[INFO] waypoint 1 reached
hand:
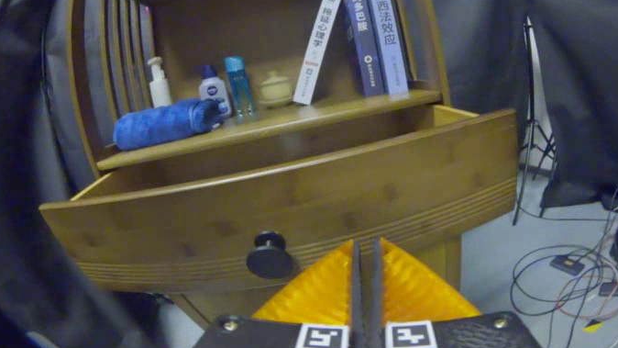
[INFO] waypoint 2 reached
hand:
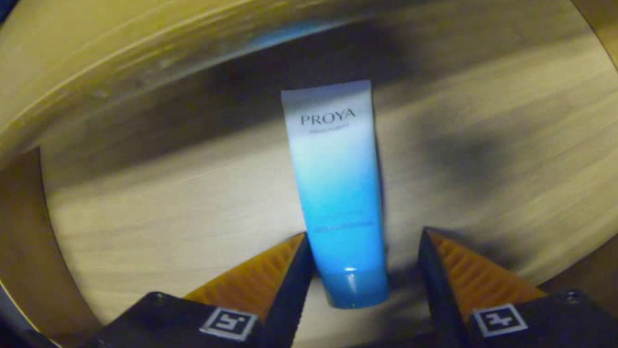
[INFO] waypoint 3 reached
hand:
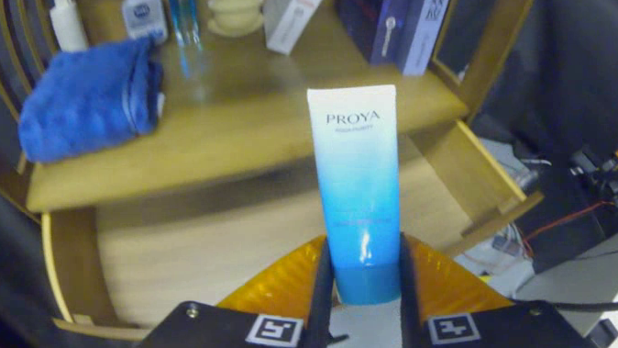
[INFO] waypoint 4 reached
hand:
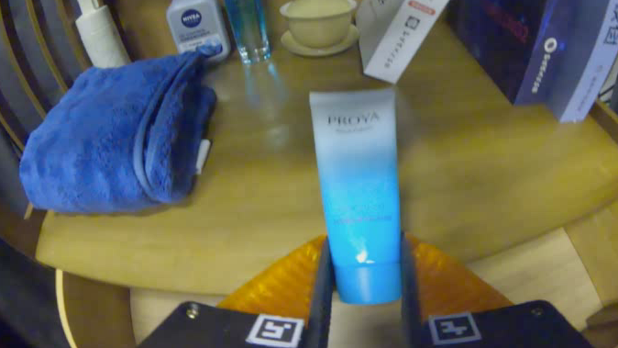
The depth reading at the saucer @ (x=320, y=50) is 28.7 centimetres.
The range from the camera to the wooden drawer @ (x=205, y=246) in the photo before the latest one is 34.4 centimetres.
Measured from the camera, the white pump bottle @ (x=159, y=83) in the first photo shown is 58.2 centimetres away.
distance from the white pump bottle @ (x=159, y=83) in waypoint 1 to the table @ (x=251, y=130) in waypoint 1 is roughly 36.5 centimetres
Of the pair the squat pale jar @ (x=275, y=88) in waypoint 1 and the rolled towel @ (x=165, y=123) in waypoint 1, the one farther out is the squat pale jar.
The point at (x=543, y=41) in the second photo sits 13.6 centimetres from the camera.
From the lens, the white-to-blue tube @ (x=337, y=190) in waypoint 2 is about 14.5 centimetres away.
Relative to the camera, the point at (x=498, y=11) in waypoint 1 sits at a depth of 70.1 centimetres.
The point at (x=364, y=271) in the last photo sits 13.1 centimetres from the camera.
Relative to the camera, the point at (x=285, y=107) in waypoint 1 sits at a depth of 58.1 centimetres.
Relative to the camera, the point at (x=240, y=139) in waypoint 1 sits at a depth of 37.4 centimetres.
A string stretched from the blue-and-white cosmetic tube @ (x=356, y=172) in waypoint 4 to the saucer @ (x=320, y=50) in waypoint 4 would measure 21.7 centimetres.
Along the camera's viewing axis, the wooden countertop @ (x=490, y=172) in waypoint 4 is 18.0 centimetres out.
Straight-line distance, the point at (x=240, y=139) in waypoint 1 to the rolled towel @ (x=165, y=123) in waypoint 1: 15.3 centimetres.
